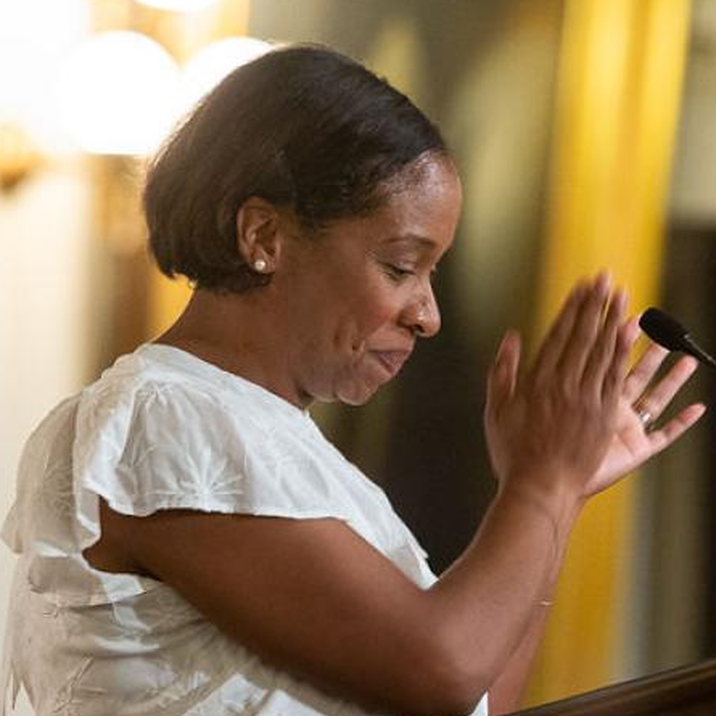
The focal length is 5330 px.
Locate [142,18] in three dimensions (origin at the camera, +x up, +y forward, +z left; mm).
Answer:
(800, 12574, 508)

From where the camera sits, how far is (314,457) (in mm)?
4535

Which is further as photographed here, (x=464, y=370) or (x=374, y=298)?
(x=464, y=370)

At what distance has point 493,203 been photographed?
12.5 m

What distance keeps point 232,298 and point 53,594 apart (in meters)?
0.35

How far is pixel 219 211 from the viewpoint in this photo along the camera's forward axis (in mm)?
4676

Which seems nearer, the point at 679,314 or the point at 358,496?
the point at 358,496

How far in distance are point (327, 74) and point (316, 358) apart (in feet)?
0.82

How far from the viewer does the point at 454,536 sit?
40.1ft

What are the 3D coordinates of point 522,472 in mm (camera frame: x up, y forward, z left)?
(-96, 4480, -138)

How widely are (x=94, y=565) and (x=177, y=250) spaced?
399 mm

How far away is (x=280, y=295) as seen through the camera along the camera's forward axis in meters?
4.68

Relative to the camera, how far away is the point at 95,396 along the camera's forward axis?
4.52m

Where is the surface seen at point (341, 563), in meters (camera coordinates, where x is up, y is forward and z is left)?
(-0.17, 4.28, 0.01)

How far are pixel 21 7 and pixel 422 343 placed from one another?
4.06ft

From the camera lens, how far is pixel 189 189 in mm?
4731

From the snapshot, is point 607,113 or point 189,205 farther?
point 607,113

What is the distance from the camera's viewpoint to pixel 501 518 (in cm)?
441

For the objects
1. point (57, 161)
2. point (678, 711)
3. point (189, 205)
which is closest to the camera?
point (678, 711)

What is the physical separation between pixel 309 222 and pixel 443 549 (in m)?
7.49

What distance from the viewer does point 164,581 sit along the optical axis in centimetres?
444

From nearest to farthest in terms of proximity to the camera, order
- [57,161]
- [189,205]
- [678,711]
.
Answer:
1. [678,711]
2. [189,205]
3. [57,161]

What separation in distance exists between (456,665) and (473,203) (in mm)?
8331
